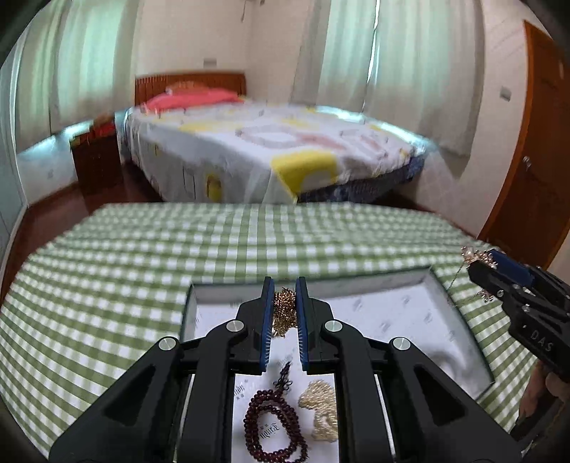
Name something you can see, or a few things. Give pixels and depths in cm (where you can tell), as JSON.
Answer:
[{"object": "green checked cloth", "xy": [143, 256], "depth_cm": 27.6}, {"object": "dark red bead bracelet", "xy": [274, 424]}, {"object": "shallow grey box", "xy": [460, 310], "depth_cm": 20.4}, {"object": "bunched gold chain", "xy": [284, 308]}]

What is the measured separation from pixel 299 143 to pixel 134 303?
1.831 ft

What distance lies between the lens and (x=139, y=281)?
0.241 meters

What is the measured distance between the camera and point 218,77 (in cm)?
201.0

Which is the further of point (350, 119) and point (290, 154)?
point (350, 119)

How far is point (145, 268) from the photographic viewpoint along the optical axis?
0.854 feet

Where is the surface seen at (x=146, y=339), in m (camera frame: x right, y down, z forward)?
(-0.151, 0.119, 0.182)

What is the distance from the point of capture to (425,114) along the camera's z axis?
1.130 metres

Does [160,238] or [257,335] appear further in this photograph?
[160,238]

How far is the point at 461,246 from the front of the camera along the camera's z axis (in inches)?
15.33

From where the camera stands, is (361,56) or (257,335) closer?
(257,335)

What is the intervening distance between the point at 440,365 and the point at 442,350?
0.074 feet

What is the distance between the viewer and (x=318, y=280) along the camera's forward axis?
244 mm

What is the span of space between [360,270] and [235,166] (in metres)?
0.367

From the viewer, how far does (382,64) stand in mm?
1168

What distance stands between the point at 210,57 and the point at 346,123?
189.2cm

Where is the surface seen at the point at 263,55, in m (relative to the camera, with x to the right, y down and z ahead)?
(-0.254, -2.000, 1.922)

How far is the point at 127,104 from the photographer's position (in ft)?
4.545
